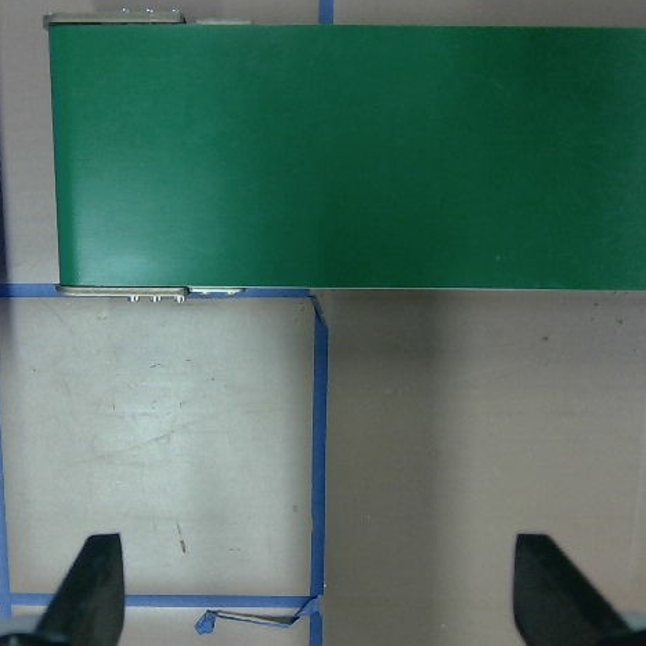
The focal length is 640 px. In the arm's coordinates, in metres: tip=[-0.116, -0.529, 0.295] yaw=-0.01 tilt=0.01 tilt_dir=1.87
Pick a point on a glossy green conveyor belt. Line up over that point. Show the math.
Glossy green conveyor belt: at (233, 155)
Going straight down, the gripper lands at: (297, 354)
Gap right in the image ≈ -0.037 m
Gap up in the image ≈ 0.131 m
Image right, in the arm's axes = (cos(yaw), sin(yaw)) = (cos(-0.01), sin(-0.01)) = (1.000, -0.010)
Image up, in the arm's axes = (-sin(yaw), cos(yaw)) = (0.010, 1.000)
Move = gap right × image right + gap up × image up = -0.037 × (1.000, -0.010) + 0.131 × (0.010, 1.000) = (-0.036, 0.131) m
Goal = tip + move = (-0.116, -0.529) + (-0.036, 0.131) = (-0.152, -0.398) m
Distance to move = √((-0.036)² + 0.131²) = 0.136 m
Lined up before the move (within 0.02 m)? 0.136 ≥ 0.02, so no
